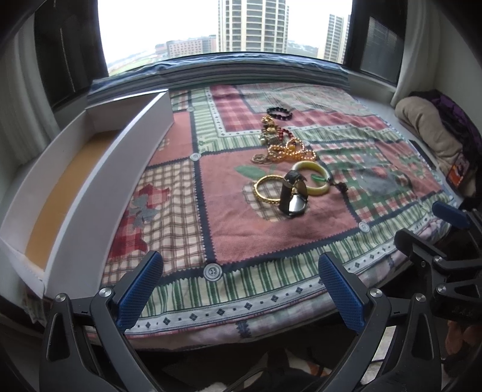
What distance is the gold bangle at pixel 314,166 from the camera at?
34.5 cm or so.
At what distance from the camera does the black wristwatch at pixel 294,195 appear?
Roughly 30.2 cm.
